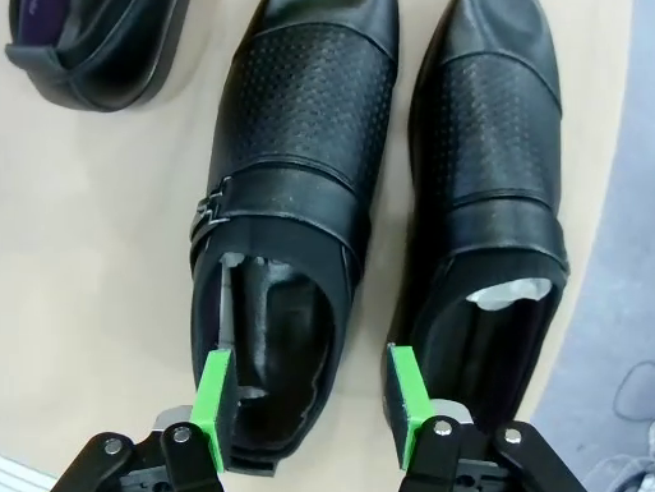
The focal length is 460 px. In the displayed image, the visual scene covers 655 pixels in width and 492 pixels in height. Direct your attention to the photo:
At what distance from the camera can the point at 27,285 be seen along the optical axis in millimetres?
272

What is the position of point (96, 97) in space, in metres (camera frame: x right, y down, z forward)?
(-0.106, -0.068, 0.189)

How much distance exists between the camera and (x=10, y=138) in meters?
0.249

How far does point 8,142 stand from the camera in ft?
0.817

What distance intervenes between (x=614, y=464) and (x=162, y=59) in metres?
1.936

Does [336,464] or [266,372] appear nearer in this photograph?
[266,372]

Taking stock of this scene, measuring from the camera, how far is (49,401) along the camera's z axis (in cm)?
29.3

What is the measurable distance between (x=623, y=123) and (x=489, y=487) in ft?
4.527

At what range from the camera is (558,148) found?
0.219 metres

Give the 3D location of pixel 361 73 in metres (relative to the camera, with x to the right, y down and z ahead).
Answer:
(0.016, -0.078, 0.202)

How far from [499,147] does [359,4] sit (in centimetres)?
9.6

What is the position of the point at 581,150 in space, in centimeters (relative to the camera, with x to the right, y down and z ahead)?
(16.3, -6.0, 26.3)

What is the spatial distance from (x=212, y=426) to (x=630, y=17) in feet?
1.110

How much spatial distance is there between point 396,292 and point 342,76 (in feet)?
0.446

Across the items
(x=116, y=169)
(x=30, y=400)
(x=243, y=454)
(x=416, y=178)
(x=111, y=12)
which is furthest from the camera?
(x=30, y=400)

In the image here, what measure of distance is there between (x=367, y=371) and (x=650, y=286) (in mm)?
1409

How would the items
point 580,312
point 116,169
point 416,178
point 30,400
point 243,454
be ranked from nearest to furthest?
point 243,454, point 416,178, point 116,169, point 30,400, point 580,312

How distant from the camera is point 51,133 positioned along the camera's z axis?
0.820 feet

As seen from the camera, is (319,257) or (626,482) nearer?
(319,257)

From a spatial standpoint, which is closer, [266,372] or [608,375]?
[266,372]

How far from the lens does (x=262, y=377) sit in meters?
0.196

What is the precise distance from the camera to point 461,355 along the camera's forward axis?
0.834 feet

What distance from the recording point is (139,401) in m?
0.293
